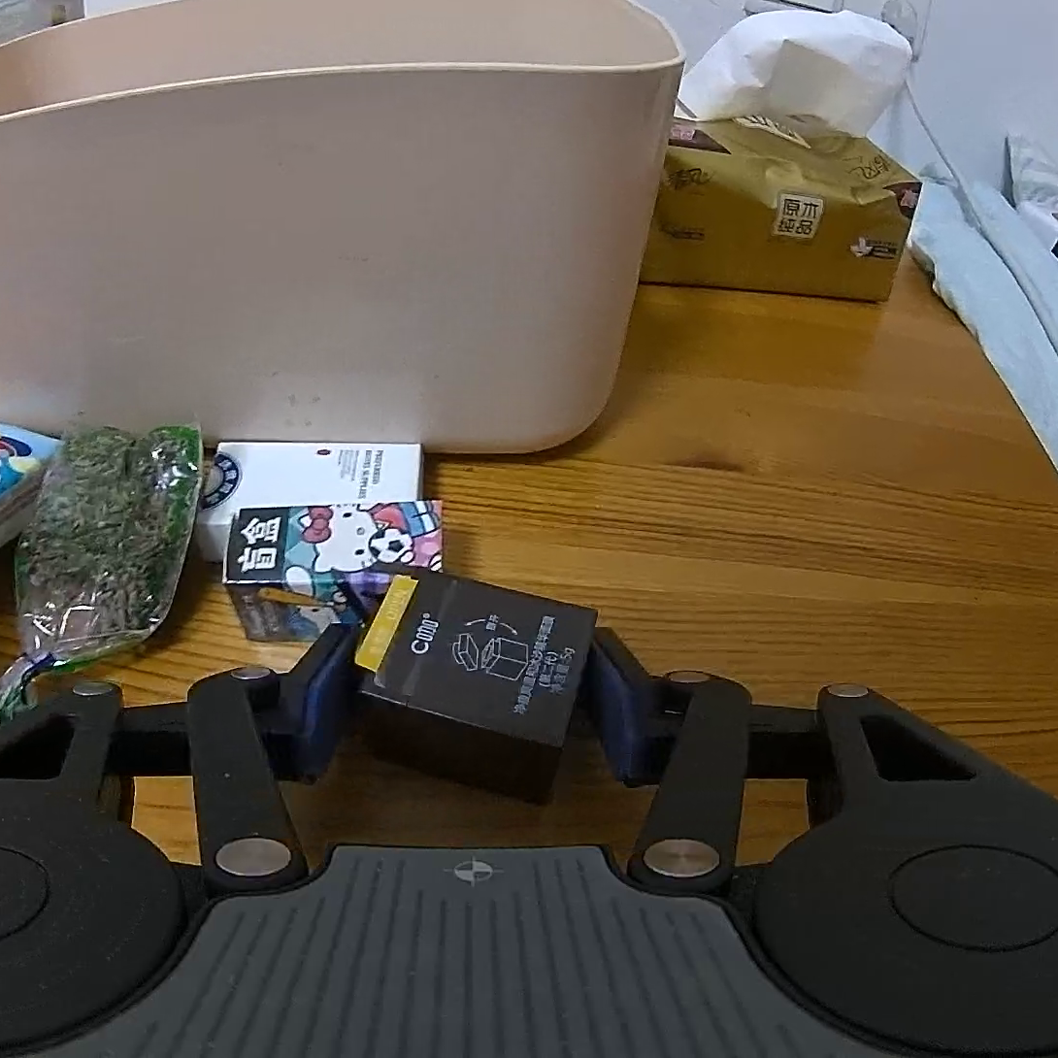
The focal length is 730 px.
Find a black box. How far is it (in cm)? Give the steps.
Position in the image: (479, 690)
Edges: (359, 654), (574, 709)
Size in pixels = sqrt((574 - 359)**2 + (709 - 654)**2) = 222 px
Actual size ~ 3.8 cm
Distance = focal length * actual size / size in pixels = 730 * 3.8 / 222 = 12.5 cm
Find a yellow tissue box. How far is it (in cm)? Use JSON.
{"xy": [780, 214], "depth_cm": 26.0}
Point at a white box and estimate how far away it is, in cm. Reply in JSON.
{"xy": [314, 486], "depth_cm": 18.5}
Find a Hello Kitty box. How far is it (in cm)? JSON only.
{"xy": [334, 564], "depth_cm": 15.9}
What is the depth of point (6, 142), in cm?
12.4
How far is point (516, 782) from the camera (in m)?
0.125
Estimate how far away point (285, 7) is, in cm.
27.1
